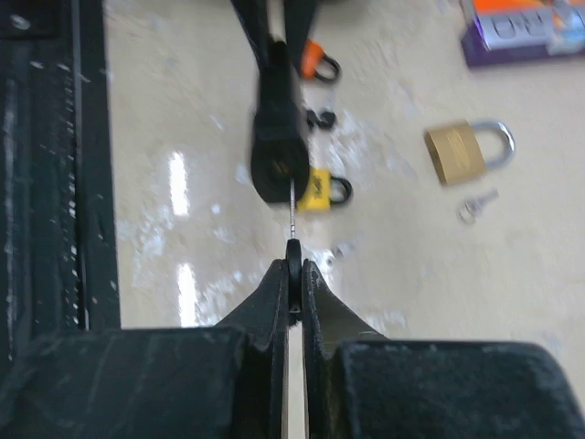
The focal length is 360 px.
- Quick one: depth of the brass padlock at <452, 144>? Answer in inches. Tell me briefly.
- Approximately 15.9 inches.
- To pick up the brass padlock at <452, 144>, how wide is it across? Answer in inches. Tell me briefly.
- roughly 2.5 inches
